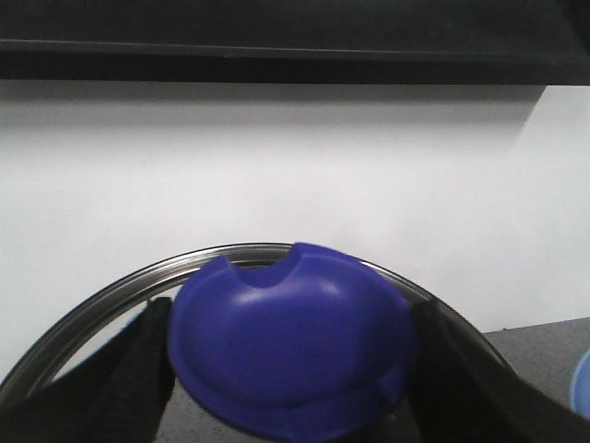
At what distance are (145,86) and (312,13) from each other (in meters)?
0.135

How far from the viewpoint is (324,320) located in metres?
0.109

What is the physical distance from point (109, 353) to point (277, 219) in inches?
13.17

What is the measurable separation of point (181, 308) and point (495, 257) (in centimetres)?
46.7

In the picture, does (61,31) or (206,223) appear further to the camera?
(206,223)

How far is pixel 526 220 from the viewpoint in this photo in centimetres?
49.5

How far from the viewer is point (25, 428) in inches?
2.49

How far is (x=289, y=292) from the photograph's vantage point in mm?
111

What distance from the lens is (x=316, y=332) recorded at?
0.354ft

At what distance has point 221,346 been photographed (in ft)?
0.336

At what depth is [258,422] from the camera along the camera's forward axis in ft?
0.309

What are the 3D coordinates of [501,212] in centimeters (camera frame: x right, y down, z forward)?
(21.8, 1.0, 48.3)

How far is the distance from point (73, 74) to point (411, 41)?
0.223m

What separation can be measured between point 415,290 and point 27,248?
0.999 feet

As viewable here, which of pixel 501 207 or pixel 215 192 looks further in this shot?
pixel 501 207

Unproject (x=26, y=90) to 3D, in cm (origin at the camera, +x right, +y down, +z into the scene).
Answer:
(-18.9, -7.9, 32.2)

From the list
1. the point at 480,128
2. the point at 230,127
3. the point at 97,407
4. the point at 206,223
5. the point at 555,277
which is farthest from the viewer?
the point at 555,277

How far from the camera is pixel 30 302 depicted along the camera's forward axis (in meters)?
0.386

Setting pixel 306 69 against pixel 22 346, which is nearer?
pixel 306 69

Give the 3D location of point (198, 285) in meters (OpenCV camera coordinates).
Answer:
(-0.023, 0.020, 0.108)

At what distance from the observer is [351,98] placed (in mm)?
391

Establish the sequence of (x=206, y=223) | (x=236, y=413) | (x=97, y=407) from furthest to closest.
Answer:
1. (x=206, y=223)
2. (x=236, y=413)
3. (x=97, y=407)

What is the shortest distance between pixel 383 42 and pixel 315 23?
5.1 cm
